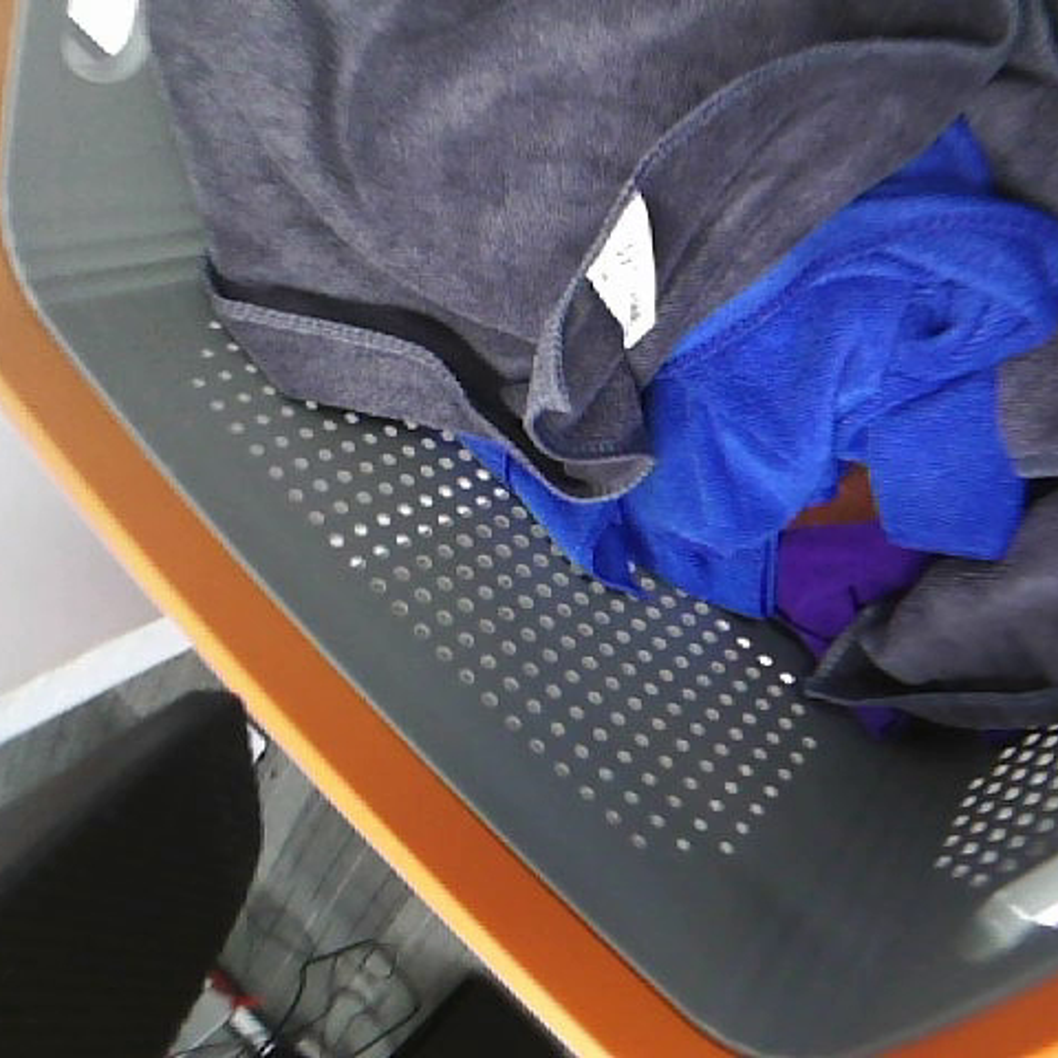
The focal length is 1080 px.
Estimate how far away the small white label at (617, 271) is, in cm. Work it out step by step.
Actual span ≈ 1.7 cm
Edge pixels: (587, 271), (655, 271)
Span in the image = 655 - 587 = 68 px
Depth = focal length * actual span / span in the image = 1080 * 1.7 / 68 = 27.0 cm
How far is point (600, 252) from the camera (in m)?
0.272
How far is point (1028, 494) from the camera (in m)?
0.317
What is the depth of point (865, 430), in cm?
33.7
